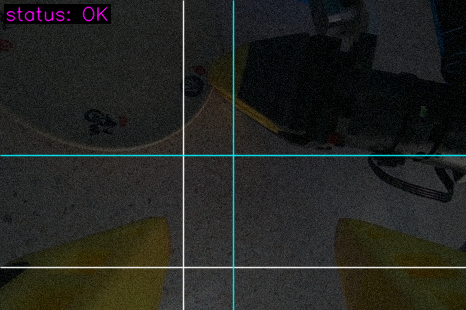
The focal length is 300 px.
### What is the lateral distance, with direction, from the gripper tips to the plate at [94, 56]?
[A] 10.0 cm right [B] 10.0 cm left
[B]

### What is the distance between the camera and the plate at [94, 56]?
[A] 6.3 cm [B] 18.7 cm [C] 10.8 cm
[B]

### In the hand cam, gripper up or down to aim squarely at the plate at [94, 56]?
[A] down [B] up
[B]

